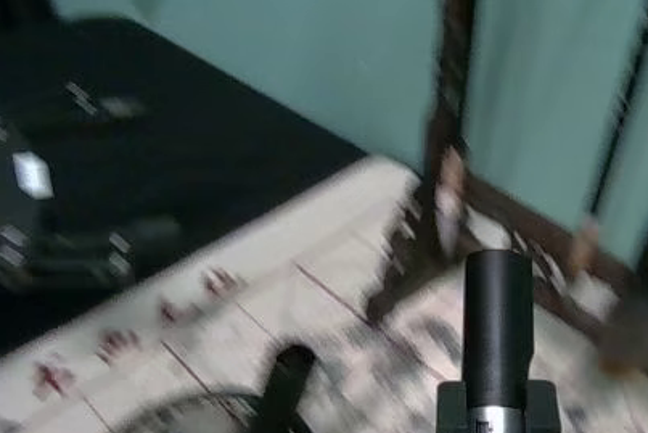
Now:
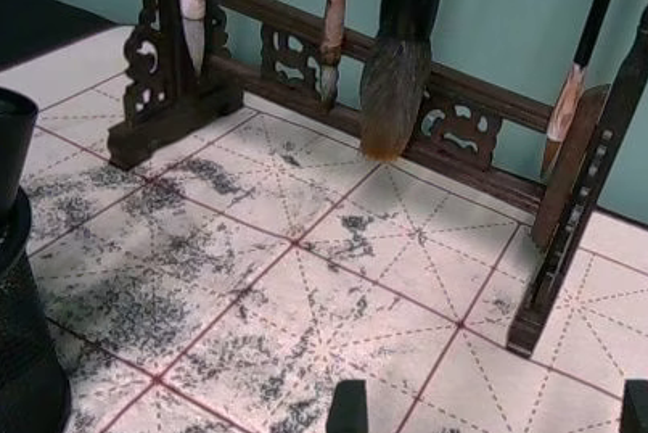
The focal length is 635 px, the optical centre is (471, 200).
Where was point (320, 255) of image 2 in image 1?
out of view
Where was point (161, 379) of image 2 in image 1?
out of view
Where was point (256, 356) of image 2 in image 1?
out of view
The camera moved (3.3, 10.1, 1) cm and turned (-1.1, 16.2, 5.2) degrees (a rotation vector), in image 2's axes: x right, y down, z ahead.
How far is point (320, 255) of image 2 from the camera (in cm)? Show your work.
Same point in image 1: out of view, so can't triangulate
Estimated depth: about 33.4 cm
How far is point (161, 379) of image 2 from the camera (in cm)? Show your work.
Same point in image 1: out of view, so can't triangulate
Estimated depth: about 26.1 cm
